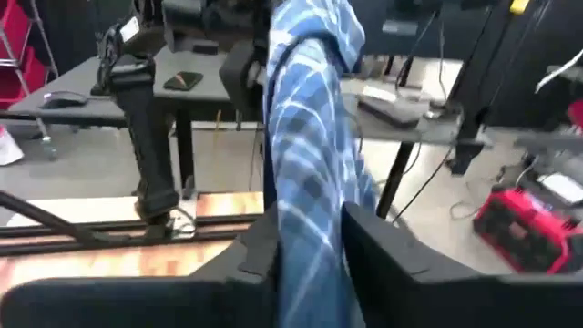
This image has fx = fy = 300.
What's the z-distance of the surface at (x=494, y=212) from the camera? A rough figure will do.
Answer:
1810 millimetres
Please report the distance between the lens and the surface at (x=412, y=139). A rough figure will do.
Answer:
837 millimetres
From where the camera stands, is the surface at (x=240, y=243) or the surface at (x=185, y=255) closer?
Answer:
The surface at (x=240, y=243)
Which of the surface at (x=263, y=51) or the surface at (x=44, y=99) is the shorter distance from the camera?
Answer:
The surface at (x=263, y=51)
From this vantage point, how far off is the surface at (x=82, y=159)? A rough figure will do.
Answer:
2102 millimetres
